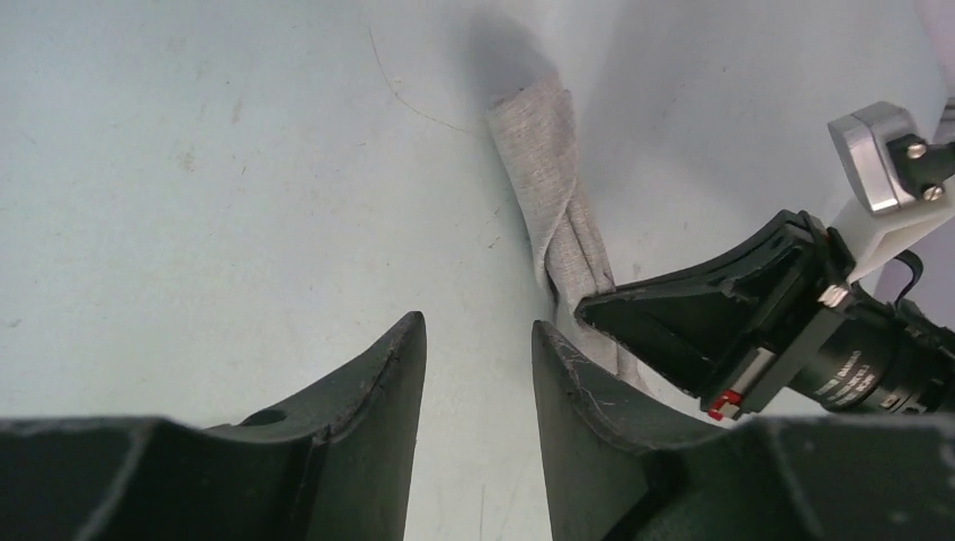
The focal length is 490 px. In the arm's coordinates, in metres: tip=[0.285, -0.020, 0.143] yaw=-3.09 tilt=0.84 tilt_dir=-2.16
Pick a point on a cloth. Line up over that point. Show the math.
Cloth: at (532, 117)
Spot straight below the gripper: (335, 255)
Gap right in the picture ≈ 0.110 m
Gap up in the picture ≈ 0.071 m
Picture right, in the arm's axes = (cos(yaw), sin(yaw)) = (cos(-3.09), sin(-3.09)) = (-0.999, -0.052)
Picture up, in the arm's axes = (-sin(yaw), cos(yaw)) = (0.052, -0.999)
Move = gap right × picture right + gap up × picture up = 0.110 × (-0.999, -0.052) + 0.071 × (0.052, -0.999) = (-0.106, -0.077) m
New position = tip + move = (0.285, -0.020) + (-0.106, -0.077) = (0.179, -0.097) m
Length of the move = √((-0.106)² + (-0.077)²) = 0.131 m
Lined up already (within 0.02 m)? 0.131 ≥ 0.02, so no
